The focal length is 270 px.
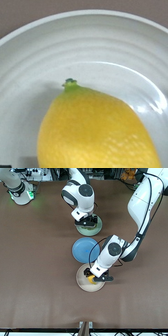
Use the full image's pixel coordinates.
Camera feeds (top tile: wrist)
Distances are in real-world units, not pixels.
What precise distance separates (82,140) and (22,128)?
58mm

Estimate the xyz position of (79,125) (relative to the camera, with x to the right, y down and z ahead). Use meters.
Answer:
(-0.002, 0.020, 0.129)

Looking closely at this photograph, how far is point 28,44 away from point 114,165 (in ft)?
0.282

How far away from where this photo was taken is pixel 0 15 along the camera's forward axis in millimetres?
176

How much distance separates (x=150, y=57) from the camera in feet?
0.596

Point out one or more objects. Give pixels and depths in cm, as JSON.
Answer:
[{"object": "lemon", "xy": [99, 155], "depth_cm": 12.0}]

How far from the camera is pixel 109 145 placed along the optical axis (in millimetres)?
122

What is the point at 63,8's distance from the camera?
0.602 ft

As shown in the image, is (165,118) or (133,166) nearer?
(133,166)

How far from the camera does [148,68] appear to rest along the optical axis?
0.604 feet

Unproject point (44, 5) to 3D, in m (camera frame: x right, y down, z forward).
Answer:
(-0.026, -0.052, 0.181)

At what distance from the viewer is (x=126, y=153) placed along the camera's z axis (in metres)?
0.122

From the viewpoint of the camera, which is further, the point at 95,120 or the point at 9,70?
the point at 9,70

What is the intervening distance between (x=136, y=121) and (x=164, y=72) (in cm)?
6.2

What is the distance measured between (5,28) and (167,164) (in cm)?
14.6

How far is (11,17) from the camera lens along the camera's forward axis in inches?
6.96

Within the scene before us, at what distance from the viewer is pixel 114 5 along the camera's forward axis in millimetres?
191
